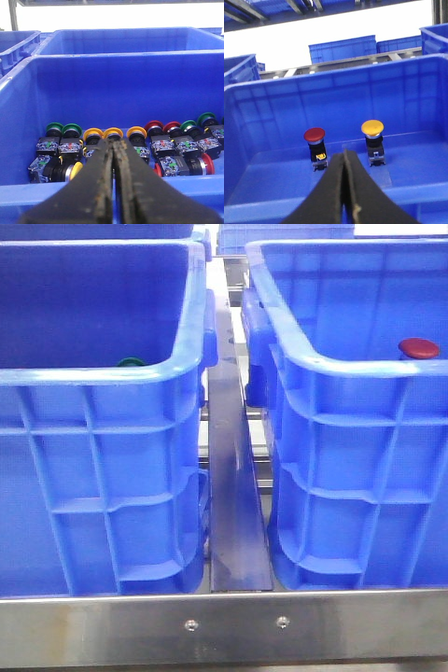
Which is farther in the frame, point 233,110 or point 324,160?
point 233,110

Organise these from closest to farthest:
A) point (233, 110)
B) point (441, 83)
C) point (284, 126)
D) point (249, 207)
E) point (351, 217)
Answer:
point (351, 217) < point (249, 207) < point (441, 83) < point (233, 110) < point (284, 126)

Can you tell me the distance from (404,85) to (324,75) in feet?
0.515

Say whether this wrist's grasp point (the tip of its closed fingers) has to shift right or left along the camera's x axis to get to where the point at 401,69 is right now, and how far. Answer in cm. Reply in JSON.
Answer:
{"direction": "right", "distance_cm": 11.9}

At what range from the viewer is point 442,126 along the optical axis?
0.455m

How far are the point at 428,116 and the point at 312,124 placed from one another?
24.1cm

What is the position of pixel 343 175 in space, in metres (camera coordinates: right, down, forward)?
(0.003, 0.025, 0.092)

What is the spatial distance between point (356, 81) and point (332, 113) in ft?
0.275

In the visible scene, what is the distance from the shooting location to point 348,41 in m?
1.458

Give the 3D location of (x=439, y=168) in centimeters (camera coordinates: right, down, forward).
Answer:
(17.6, 9.6, 39.4)

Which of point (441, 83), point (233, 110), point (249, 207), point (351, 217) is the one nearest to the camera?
point (351, 217)

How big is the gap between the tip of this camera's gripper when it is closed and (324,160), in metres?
0.315

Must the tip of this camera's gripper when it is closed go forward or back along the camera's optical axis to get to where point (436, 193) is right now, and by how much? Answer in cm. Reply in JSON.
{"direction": "forward", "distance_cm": 3.8}

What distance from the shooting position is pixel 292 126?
48.9 cm

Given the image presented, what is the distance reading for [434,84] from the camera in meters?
0.441

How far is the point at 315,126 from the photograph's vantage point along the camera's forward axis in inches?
19.24

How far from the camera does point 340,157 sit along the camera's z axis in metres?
0.105

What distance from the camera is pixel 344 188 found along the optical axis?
9.4cm

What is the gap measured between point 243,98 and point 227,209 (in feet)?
1.076

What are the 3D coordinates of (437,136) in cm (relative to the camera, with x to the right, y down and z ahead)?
(20.6, 5.0, 46.8)

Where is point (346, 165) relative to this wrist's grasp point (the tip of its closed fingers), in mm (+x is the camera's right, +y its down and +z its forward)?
(-1, -7, -20)

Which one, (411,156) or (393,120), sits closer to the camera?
(411,156)

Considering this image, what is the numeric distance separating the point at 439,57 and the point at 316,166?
0.301 metres

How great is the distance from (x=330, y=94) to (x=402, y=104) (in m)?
0.147

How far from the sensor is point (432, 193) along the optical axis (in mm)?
156

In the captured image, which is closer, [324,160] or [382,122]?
[324,160]

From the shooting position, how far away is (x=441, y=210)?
16.0cm
